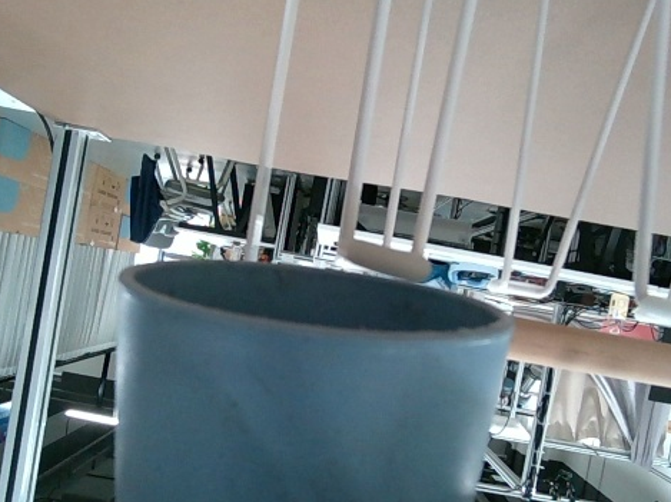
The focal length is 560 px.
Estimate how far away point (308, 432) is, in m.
0.078
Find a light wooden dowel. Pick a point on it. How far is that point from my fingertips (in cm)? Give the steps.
Where the fingertips would meet: at (300, 498), depth ≈ 16.4 cm
Light wooden dowel: at (545, 343), depth ≈ 16.8 cm
Forward = object depth - fingertip depth = 16.8 - 16.4 = 0.4 cm
Right of the fingertips ≈ 7.4 cm
Down from the fingertips ≈ -4.6 cm
Straight-line distance = sqrt(forward^2 + right^2 + down^2) = sqrt(0.4^2 + 7.4^2 + (-4.6)^2) = 8.7 cm
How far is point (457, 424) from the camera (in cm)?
8.7
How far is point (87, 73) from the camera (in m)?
0.555
